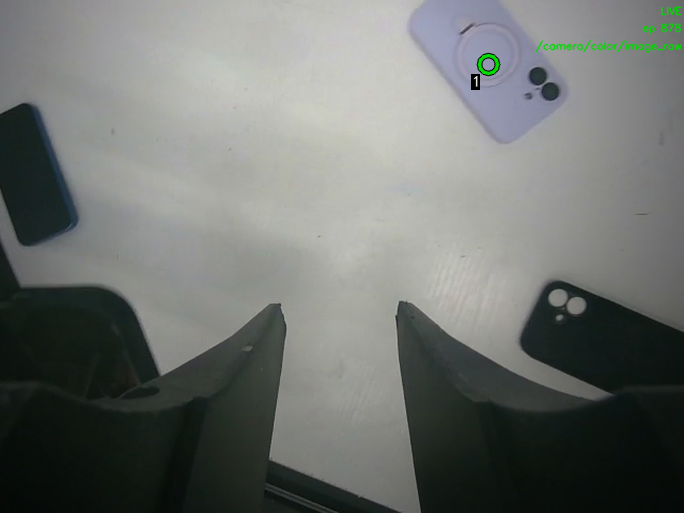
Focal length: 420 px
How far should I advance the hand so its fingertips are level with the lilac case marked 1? around 0.295 m
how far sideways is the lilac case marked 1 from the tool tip right: 0.133 m
